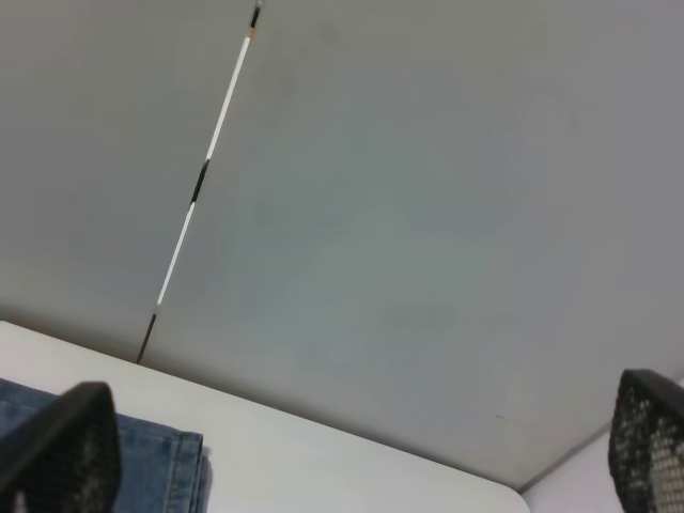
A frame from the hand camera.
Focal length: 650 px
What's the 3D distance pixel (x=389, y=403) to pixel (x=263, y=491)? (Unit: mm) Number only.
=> 138
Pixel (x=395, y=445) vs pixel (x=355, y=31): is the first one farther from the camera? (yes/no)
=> Yes
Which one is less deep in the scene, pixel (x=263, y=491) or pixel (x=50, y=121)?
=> pixel (x=50, y=121)
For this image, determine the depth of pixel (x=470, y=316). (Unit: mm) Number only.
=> 524
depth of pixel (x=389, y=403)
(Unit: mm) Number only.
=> 609
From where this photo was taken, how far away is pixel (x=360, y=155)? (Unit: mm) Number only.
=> 431
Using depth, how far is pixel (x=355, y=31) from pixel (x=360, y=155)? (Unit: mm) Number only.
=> 83
